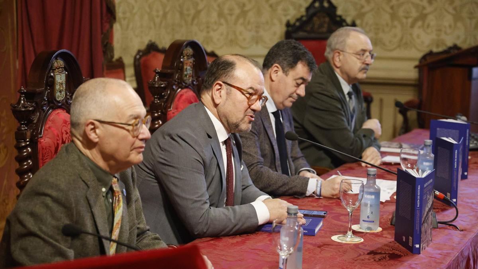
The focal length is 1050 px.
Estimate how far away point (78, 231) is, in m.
2.877
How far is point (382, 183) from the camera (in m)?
3.989
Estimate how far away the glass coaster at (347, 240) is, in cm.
334.6
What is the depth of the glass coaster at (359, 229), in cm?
345.8
